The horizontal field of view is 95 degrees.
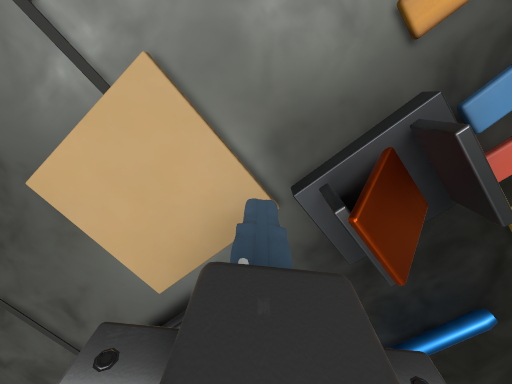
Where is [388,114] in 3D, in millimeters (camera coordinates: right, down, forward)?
(117, -69, 209)

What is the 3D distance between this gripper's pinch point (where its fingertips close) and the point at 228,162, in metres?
0.071

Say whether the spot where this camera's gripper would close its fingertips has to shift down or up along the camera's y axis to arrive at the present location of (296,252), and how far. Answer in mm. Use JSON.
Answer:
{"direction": "down", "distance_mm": 55}

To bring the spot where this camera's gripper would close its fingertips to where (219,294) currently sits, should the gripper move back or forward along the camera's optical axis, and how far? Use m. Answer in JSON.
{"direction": "back", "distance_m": 0.127}

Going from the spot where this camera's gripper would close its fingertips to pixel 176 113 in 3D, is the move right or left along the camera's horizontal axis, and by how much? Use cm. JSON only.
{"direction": "left", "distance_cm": 7.2}

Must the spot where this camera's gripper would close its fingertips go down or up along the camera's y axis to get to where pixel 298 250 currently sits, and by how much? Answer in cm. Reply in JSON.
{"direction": "down", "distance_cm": 5.3}

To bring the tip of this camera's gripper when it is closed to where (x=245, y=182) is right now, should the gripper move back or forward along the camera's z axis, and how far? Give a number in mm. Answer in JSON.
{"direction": "forward", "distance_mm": 58}

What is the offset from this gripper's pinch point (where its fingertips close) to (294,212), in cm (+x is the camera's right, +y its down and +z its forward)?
(3.7, 0.9, 7.9)

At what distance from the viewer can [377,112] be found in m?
0.209

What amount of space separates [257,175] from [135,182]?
11.9 cm

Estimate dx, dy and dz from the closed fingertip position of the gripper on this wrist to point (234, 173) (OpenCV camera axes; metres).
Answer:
(-0.024, -0.030, 0.055)

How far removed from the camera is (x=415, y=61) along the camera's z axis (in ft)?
0.635

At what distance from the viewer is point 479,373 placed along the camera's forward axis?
12.98 inches

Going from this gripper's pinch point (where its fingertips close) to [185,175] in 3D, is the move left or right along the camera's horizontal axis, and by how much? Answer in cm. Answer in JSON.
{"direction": "left", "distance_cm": 7.0}

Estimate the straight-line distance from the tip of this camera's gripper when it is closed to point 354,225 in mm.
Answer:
64

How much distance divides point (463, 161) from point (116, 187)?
0.283m

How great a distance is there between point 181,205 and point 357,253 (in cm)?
18.2

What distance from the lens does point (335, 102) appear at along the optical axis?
207 millimetres

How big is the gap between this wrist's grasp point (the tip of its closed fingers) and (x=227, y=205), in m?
0.074

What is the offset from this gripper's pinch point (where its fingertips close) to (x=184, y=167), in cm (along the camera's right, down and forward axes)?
(-7.0, -3.6, 5.4)
